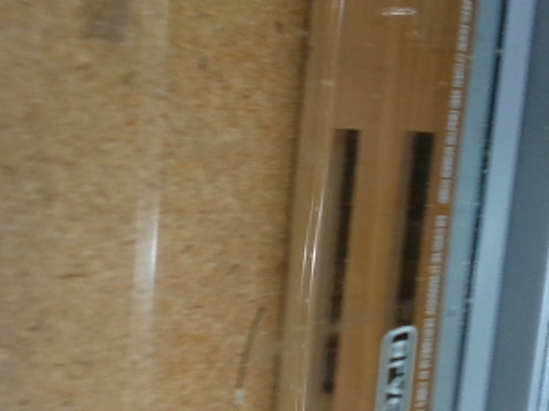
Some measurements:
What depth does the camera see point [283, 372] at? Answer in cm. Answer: Approx. 19.7 centimeters.
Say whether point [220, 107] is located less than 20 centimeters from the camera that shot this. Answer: Yes.
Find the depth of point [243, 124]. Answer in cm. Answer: Approx. 16.8 centimeters.
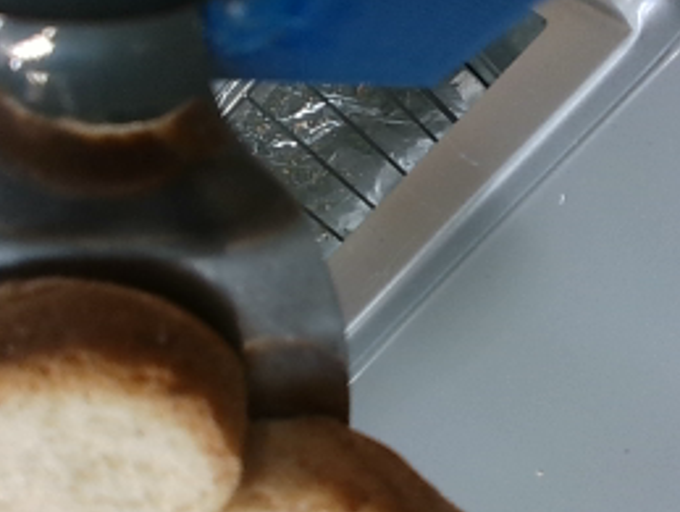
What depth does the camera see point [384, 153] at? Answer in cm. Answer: Approx. 37.9 centimeters.
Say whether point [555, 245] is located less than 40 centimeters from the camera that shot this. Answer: Yes.
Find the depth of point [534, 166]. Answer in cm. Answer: Approx. 20.0 centimeters.
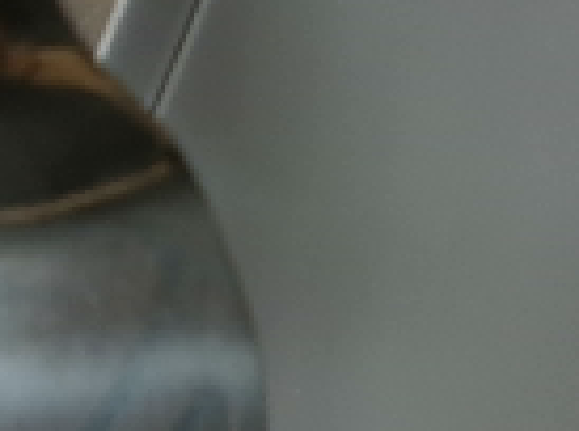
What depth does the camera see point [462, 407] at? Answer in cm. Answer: Approx. 17.6 centimeters.
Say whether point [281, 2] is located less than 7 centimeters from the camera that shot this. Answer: No.
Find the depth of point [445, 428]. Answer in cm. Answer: Approx. 17.6 centimeters.
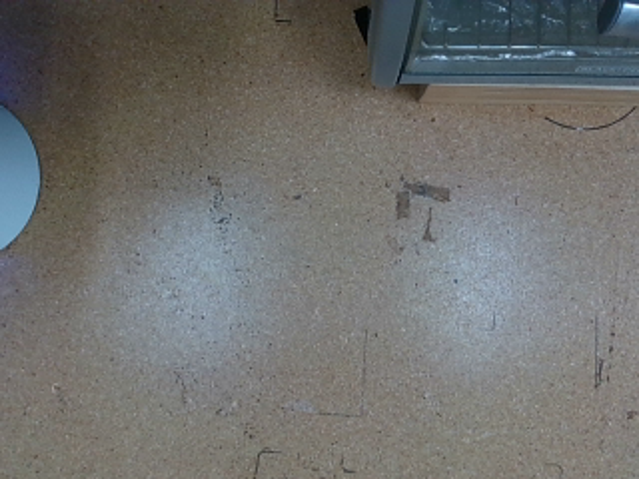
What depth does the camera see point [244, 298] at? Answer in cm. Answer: Approx. 51.6 centimeters.
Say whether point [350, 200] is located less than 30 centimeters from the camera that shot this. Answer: No.
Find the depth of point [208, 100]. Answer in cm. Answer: Approx. 51.3 centimeters.
